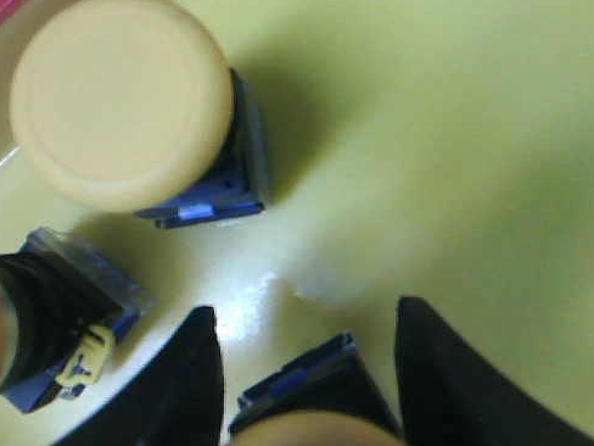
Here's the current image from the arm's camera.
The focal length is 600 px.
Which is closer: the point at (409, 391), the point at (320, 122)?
point at (409, 391)
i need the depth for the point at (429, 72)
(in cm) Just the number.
16.9
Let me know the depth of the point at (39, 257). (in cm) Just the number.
14.8
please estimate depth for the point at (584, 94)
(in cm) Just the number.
16.2
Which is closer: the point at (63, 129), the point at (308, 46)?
point at (63, 129)
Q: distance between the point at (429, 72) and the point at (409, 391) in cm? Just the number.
9.8
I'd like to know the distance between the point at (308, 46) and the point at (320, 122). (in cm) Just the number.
2.3
